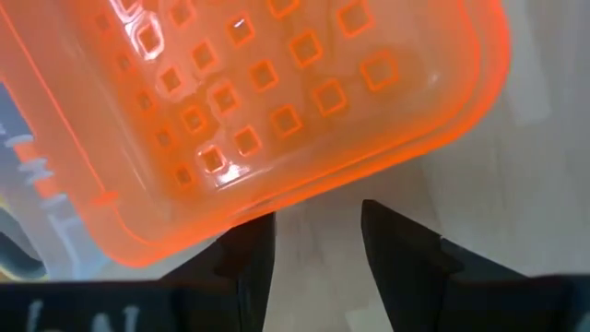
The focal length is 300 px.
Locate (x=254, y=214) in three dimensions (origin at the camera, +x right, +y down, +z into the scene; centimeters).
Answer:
(-1.2, 1.5, 9.3)

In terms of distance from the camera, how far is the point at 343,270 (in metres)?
0.12

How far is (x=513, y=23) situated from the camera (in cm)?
9.8

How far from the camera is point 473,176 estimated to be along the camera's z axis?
0.11m

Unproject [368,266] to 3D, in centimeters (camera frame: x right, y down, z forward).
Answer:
(3.1, 4.1, 12.0)

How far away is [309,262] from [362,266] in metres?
0.02

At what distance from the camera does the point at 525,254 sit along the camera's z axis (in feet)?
0.36

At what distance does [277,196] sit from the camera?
116 mm

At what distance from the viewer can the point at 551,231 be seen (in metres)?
0.11

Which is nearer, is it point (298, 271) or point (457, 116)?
point (457, 116)

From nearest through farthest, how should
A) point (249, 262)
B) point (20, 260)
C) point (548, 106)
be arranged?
point (249, 262), point (548, 106), point (20, 260)

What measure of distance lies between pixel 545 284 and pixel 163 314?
49mm

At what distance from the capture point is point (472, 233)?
0.11 m

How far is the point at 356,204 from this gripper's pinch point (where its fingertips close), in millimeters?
17

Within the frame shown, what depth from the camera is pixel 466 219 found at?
0.362 feet

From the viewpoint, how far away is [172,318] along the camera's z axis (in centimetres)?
3.5

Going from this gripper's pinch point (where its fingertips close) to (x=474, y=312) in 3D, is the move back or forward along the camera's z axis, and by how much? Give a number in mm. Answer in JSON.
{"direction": "back", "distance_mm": 57}

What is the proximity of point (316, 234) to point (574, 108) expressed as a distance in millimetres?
99

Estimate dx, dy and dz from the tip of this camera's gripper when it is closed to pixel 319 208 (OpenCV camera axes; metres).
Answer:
(0.000, -0.001, 0.011)

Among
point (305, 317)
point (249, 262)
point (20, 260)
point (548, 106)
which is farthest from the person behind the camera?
point (20, 260)

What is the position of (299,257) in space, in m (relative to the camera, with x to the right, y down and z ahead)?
(0.003, 0.038, 0.125)

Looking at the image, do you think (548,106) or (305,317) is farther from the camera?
(305,317)

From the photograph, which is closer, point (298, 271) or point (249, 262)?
point (249, 262)

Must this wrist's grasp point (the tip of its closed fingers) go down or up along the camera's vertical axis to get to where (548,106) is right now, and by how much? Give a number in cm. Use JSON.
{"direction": "up", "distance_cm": 3.9}

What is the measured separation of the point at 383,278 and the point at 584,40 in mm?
100
